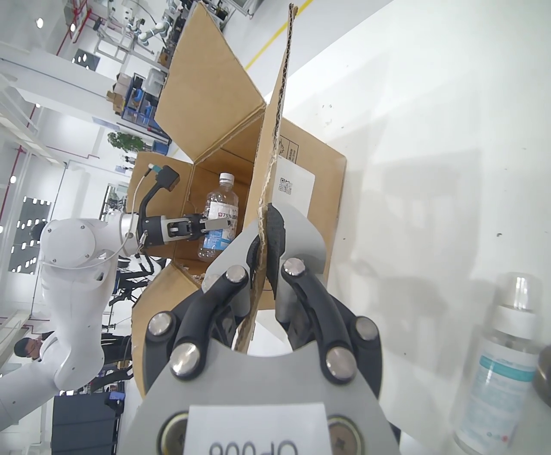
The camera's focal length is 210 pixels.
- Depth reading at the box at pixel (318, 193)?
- 27.3 cm.
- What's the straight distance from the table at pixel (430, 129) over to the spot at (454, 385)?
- 26.7 cm.
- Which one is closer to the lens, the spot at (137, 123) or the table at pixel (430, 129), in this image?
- The table at pixel (430, 129).
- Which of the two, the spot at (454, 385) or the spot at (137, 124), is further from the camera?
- The spot at (137, 124).
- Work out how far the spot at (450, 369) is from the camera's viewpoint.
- 17.5 cm.
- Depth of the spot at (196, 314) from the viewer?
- 6.9 cm.
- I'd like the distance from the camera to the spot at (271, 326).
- 38.8 cm.
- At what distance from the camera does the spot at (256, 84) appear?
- 219.6 cm.
